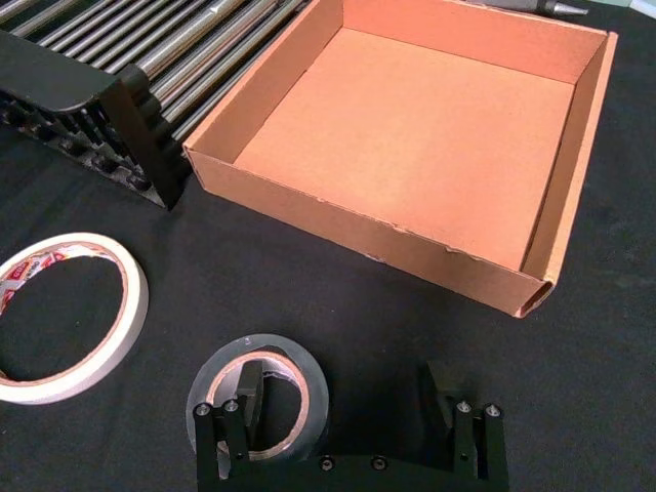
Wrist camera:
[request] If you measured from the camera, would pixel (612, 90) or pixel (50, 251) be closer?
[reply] pixel (50, 251)
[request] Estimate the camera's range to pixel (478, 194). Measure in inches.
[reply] 9.6
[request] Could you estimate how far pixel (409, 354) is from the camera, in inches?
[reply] 7.7
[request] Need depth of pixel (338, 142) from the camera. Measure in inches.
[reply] 10.6
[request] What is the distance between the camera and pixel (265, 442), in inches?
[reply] 7.1
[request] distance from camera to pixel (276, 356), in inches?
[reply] 7.2
